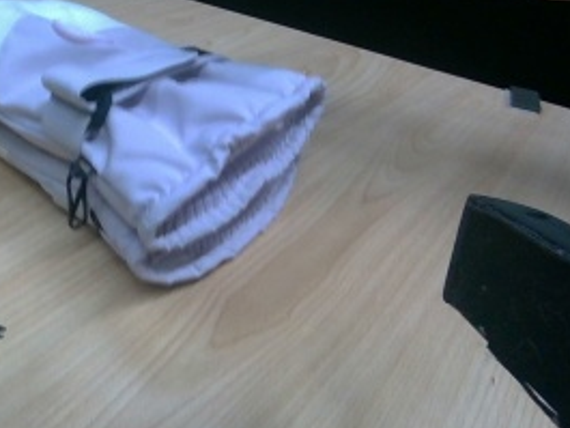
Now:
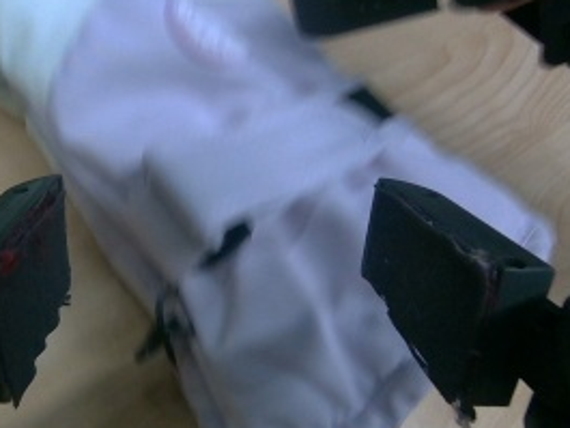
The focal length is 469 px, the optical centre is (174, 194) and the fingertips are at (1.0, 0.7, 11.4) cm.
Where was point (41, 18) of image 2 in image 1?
out of view
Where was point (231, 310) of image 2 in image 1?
[111, 145]
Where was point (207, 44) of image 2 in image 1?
[81, 32]
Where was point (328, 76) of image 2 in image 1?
[169, 44]
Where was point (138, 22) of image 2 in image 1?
[38, 36]
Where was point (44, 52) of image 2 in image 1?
out of view
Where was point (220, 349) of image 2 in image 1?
[107, 167]
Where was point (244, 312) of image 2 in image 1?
[117, 138]
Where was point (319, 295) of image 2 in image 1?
[171, 134]
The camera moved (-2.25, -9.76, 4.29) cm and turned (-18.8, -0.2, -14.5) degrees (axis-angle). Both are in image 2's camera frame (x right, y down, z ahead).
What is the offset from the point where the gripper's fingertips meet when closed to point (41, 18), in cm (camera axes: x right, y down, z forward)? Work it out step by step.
Match in image 1: out of view, so can't triangulate
Depth ≈ 12.9 cm
Right of the camera = (x - centre x) * depth / focal length = (41 - 174) * 12.9 / 469 = -3.7 cm
Down from the camera = (y - centre y) * depth / focal length = (18 - 194) * 12.9 / 469 = -4.8 cm
From the fingertips = (right, down, depth) - fingertips = (-3.7, -4.8, 12.9) - (1.0, 0.7, 11.4) = (-4.7, -5.5, 1.5) cm
Between the fingers? no
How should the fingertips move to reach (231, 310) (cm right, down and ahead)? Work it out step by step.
Match in image 1: (111, 145)
Lens distortion: small
With the camera's turn undone = (111, 145) rotated by (18.8, 0.2, 14.5) degrees = (143, -37)
Shift in y = -37 - 310 = -347 px
Pixels from centre = -37 - 194 = -231 px
Depth = (focal length * move down - pixels from centre * move ahead) / shift = (469 * (-9.76) - (-231) * 4.29) / (-347) = (-4577.44 - (-990.99)) / (-347) = -3586.45 / (-347) = 10.3 cm
Right of the camera = (x - centre x) * depth / focal length = (231 - 174) * 10.3 / 469 = 1.3 cm
Down from the camera = (y - centre y) * depth / focal length = (310 - 194) * 10.3 / 469 = 2.5 cm
From the fingertips = (right, down, depth) - fingertips = (1.3, 2.5, 10.3) - (1.0, 0.7, 11.4) = (0.3, 1.8, -1.1) cm
Between the fingers? maybe
